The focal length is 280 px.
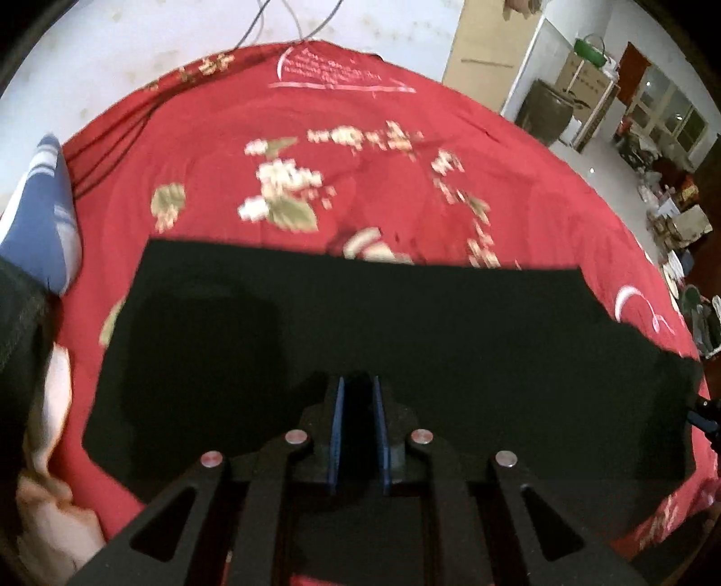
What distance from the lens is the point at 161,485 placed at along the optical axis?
0.103m

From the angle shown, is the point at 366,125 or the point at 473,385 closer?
the point at 473,385

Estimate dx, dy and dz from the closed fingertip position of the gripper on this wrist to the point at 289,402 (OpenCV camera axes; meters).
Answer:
(-0.034, 0.012, 0.003)

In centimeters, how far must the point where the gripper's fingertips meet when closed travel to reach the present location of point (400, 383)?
2.7

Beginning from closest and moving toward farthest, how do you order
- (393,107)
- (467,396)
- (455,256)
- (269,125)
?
(467,396)
(455,256)
(269,125)
(393,107)

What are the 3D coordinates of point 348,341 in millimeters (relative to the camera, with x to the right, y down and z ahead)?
(-4, 17, 149)

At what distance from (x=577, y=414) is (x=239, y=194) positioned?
11.78 inches

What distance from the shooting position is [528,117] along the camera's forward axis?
124.3 centimetres

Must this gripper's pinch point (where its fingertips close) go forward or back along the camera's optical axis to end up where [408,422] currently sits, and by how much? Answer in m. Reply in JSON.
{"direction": "back", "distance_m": 0.044}

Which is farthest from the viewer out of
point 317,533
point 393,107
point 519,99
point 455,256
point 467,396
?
point 519,99

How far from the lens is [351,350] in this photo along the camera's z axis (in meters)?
0.147

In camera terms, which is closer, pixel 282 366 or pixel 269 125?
pixel 282 366

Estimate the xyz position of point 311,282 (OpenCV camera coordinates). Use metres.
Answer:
(-0.027, -0.016, 0.162)

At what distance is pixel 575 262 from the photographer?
20.1 cm

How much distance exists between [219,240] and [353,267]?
0.096 m

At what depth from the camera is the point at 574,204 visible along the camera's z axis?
24.3 cm

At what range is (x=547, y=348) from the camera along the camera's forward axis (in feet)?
0.510

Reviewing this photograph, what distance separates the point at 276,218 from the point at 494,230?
0.170 meters

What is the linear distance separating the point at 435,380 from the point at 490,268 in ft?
0.297

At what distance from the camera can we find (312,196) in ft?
0.635

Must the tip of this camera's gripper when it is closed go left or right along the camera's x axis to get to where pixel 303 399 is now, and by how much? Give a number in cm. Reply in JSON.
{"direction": "left", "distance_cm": 2.7}

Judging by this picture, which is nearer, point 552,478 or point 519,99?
point 552,478

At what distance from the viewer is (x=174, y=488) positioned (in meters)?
0.049

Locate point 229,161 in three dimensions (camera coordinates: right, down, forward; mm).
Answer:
(-114, -134, 204)

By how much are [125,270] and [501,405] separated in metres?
0.278

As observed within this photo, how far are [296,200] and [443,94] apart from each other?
381mm

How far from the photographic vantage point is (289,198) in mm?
191
